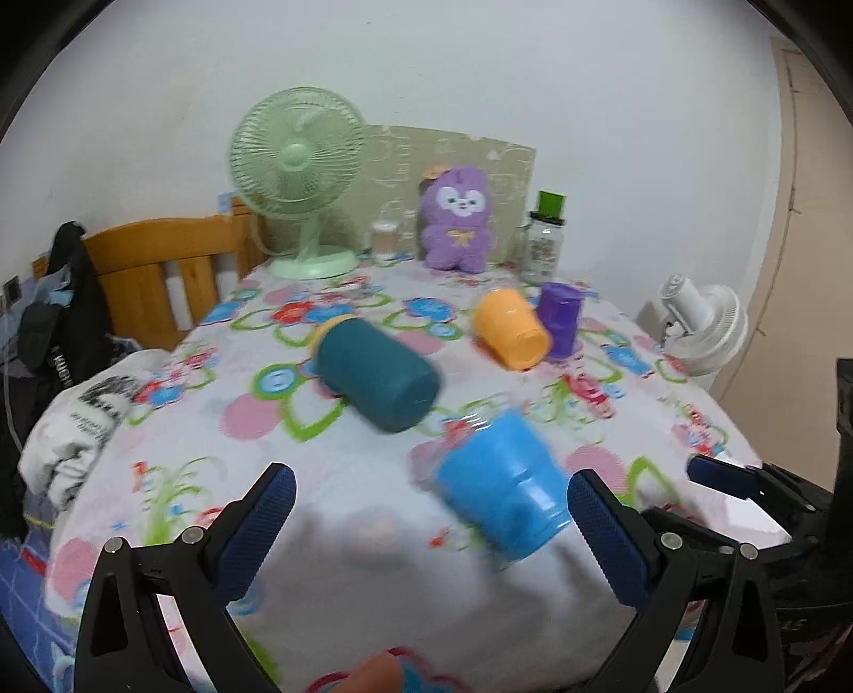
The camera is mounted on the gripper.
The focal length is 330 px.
Q1. If the teal cup at (375, 381) had been mistakenly moved to exactly where the orange cup at (513, 332) is, which way would it need to go back in the image, left or right?
A1. left

Q2. Scanning the photo from top to bottom, which of the purple plush toy at (459, 217) or the light blue cup at (503, 488) would you reach first?
A2. the purple plush toy

Q3. Which way in the image should the green lid at (551, 205) be dragged so it ends up nearer the green desk fan at (297, 180), right or left?
A3. left

Q4. If the arm was aimed at the orange cup at (513, 332) but stopped at the small jar at (384, 243), on which side of its target did it miss, left or right?
A4. left

Q5. Should a planner that only sees the right half of the picture be able to grasp the wooden chair at (160, 271)?
A5. no

Q6. Which direction should the small jar at (384, 243) be pushed, away from the camera or toward the camera, so it ends up the same distance from the lens as the teal cup at (375, 381)?
A6. toward the camera

